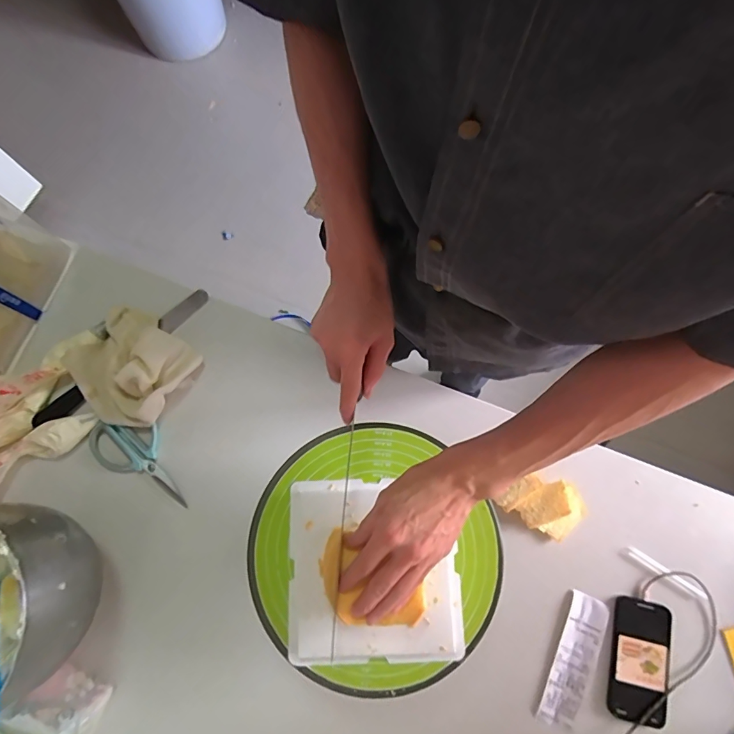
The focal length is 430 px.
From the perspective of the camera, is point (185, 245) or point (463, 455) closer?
point (463, 455)

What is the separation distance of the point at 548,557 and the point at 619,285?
47.7cm

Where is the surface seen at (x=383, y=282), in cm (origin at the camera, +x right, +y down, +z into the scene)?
(1.6, -8.2, 41.4)

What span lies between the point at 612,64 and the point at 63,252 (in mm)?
824

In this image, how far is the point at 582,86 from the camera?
0.19 meters

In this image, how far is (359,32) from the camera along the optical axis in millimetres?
248

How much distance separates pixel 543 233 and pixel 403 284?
0.732 feet

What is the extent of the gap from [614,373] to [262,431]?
498mm

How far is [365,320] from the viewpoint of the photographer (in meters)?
0.41

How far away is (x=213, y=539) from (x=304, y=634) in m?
0.25

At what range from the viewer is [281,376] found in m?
0.70

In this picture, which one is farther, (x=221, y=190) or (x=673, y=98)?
(x=221, y=190)

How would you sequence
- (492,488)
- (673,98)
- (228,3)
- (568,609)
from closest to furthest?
(673,98), (492,488), (568,609), (228,3)

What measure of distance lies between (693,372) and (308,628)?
1.436 feet

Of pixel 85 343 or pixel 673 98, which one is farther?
pixel 85 343

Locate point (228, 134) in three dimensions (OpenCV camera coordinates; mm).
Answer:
(-567, -952, 1749)

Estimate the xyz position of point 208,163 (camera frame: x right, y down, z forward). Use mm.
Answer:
(-629, -807, 1691)

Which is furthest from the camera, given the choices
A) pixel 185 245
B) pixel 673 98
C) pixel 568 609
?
pixel 185 245

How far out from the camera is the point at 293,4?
30.8 cm

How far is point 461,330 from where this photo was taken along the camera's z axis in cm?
47.6

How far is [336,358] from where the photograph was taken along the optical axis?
41.8 centimetres

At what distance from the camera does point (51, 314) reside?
701 mm

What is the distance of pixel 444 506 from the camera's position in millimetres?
400
